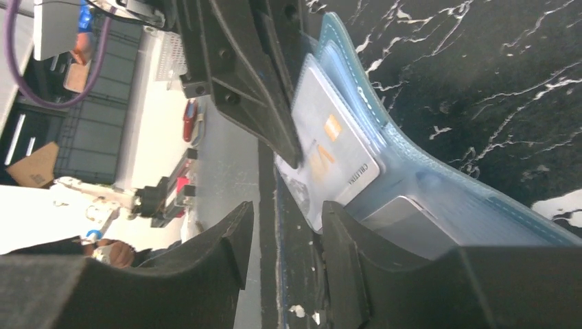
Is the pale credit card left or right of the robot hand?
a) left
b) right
b
